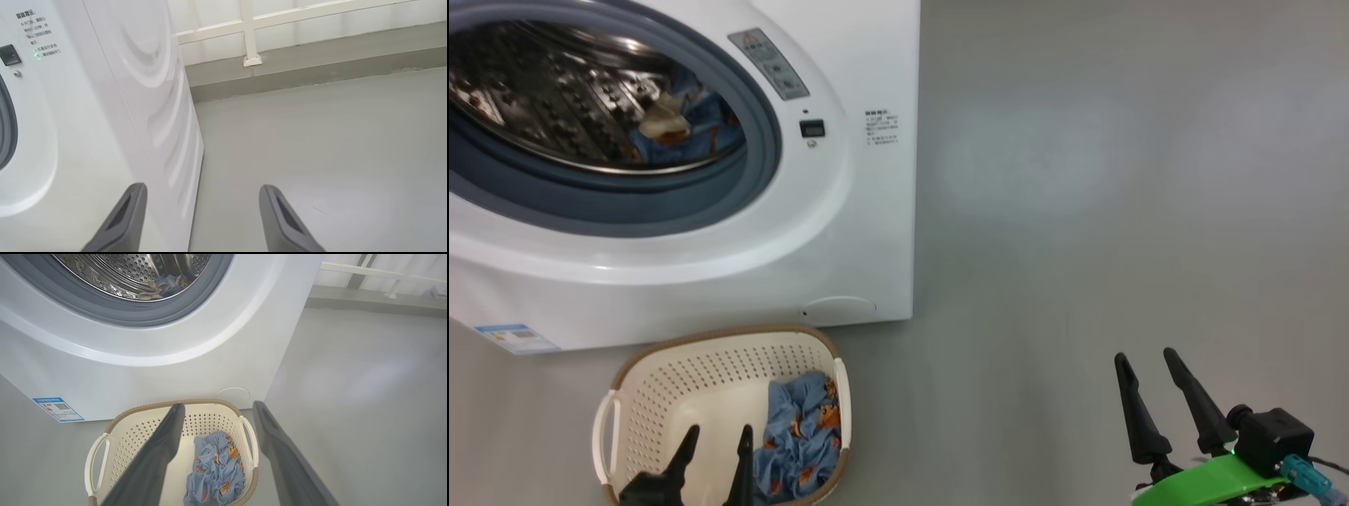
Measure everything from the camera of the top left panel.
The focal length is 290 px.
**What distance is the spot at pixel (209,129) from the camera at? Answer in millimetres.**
About 911 mm.

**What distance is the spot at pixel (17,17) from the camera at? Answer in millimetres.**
About 258 mm.

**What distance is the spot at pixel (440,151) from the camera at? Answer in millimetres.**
About 654 mm.

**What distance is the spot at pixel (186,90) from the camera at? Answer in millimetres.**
About 680 mm.

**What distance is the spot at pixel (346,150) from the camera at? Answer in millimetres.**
About 714 mm.

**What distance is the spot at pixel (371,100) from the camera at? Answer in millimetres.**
About 875 mm.

